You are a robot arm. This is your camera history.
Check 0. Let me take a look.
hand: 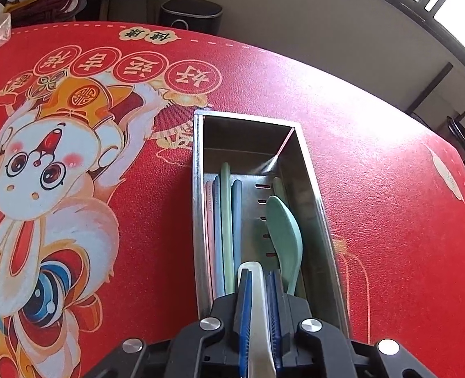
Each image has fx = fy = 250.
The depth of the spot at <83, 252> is 15.8 cm.
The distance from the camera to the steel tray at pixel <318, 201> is 17.9 cm.
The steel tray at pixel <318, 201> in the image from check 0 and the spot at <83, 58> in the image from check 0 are 35.1 cm apart.
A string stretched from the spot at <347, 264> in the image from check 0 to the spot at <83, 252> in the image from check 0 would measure 21.9 cm.
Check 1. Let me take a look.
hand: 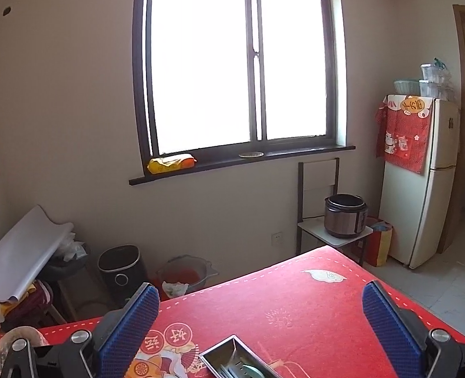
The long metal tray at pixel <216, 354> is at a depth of 45.8 cm.
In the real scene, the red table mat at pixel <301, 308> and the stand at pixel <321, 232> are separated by 102.2 cm, point to point.
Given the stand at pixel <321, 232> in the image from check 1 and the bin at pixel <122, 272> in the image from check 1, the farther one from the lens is the stand.
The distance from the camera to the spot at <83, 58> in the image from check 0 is 27.5 cm.
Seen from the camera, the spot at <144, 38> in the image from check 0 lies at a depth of 32.5 cm.
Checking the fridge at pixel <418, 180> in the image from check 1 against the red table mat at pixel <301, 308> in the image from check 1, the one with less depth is the red table mat.
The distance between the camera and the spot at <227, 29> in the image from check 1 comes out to 131.0 cm.
